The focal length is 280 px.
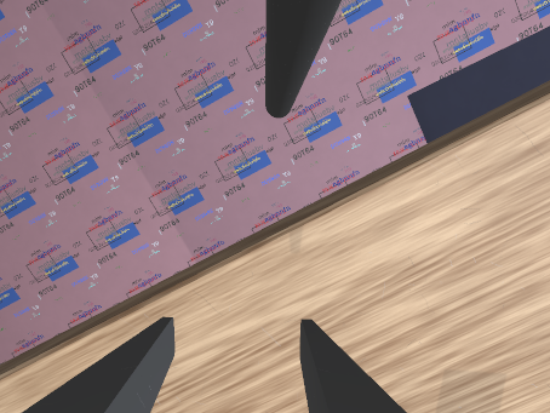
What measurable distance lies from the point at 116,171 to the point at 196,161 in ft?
0.935

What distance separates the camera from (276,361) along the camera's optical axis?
145 millimetres

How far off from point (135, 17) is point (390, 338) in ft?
3.734

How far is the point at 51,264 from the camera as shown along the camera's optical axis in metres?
1.014

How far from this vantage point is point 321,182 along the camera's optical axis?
39.59 inches

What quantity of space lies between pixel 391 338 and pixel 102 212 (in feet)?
3.575

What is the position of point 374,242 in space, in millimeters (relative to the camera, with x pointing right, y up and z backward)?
(48, -18, -137)

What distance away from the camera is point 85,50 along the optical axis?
0.917 m

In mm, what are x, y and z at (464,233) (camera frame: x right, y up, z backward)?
(90, -13, -138)

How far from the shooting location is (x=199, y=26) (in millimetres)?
921

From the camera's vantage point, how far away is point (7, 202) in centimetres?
97.6

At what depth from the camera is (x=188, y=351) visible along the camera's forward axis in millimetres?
142

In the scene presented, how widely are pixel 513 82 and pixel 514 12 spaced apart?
1.863 ft

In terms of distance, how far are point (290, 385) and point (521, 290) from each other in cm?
12.6

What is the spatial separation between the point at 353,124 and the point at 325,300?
932 millimetres

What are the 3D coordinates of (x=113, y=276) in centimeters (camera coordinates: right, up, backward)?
(-60.7, -26.6, -102.8)

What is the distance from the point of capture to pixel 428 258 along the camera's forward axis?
13.9 cm

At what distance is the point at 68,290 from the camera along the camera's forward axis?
3.379 ft
